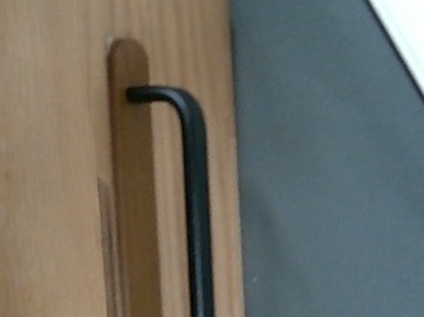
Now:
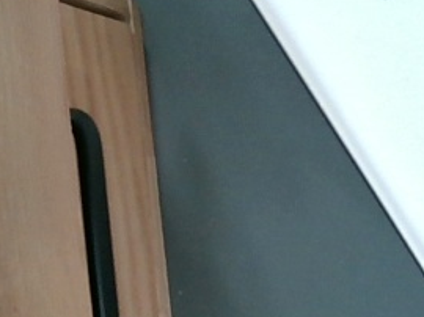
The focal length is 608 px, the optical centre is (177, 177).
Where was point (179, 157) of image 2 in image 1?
[263, 139]
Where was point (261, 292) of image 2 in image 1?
[342, 284]
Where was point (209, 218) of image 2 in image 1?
[291, 205]
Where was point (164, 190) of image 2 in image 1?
[243, 173]
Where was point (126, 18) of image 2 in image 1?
out of view
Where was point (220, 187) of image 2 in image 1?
[305, 173]
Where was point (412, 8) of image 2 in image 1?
out of view
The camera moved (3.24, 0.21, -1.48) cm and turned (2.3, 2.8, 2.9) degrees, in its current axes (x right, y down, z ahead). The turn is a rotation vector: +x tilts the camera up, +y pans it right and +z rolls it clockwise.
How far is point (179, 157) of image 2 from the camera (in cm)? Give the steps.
In image 1: (263, 139)
Lens distortion: small
Corrected for the turn = (263, 139) rotated by (-2.3, -2.8, -2.9) degrees = (231, 160)
Shift in x = 231 − 179 = 52 px
Pixels from centre = 231 − 177 = 54 px
Depth = (focal length × move right − pixels from centre × move ahead) ÷ shift = (608 × 3.24 − 54 × (-1.48)) ÷ 52 = (1969.92 − (-79.92)) ÷ 52 = 2049.84 ÷ 52 = 39.4 cm
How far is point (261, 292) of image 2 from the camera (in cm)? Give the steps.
In image 1: (342, 284)
Lens distortion: small
Corrected for the turn = (342, 284) rotated by (-2.3, -2.8, -2.9) degrees = (317, 300)
Shift in x = 317 − 261 = 56 px
Pixels from centre = 317 − 177 = 140 px
Depth = (focal length × move right − pixels from centre × move ahead) ÷ shift = (608 × 3.24 − 140 × (-1.48)) ÷ 56 = (1969.92 − (-207.2)) ÷ 56 = 2177.12 ÷ 56 = 38.9 cm
